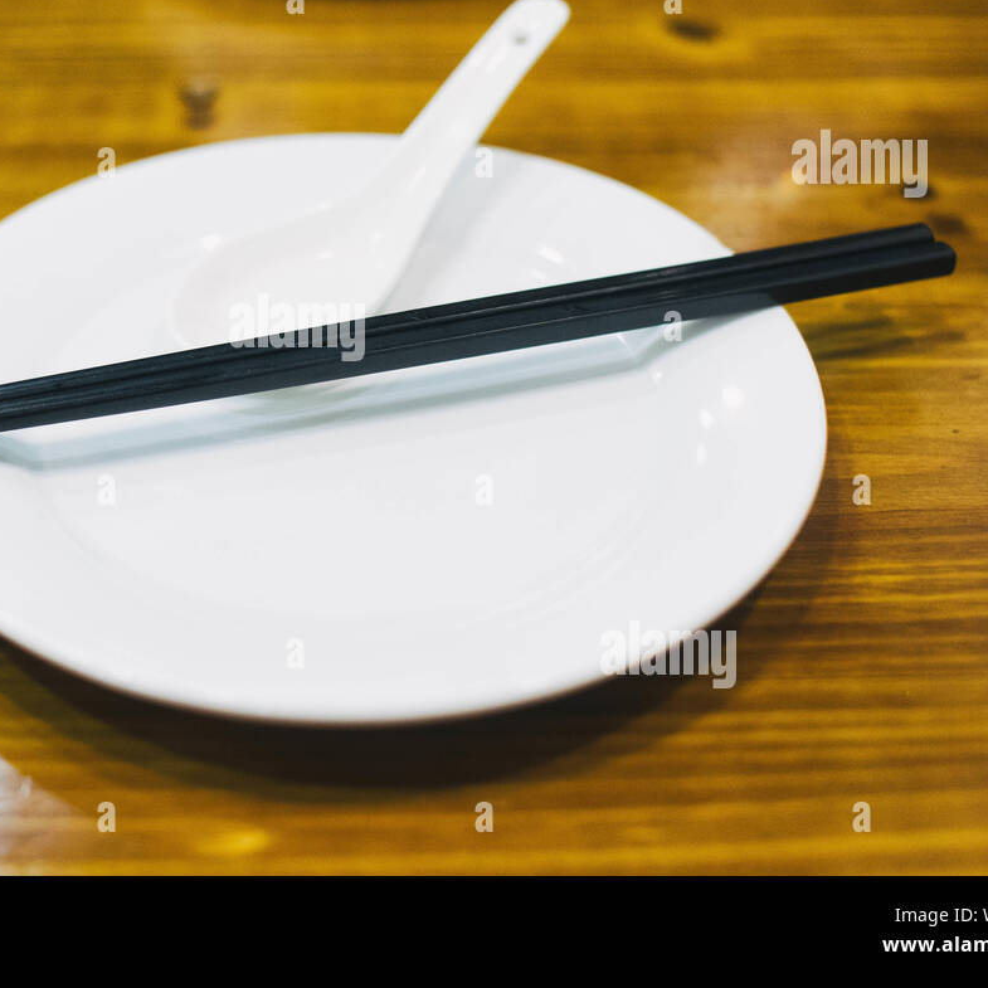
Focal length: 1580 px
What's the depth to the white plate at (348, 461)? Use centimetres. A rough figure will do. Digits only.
30
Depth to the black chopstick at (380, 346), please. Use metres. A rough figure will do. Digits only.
0.31
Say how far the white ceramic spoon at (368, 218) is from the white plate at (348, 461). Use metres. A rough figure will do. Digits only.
0.08
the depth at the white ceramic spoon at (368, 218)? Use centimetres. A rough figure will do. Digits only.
36
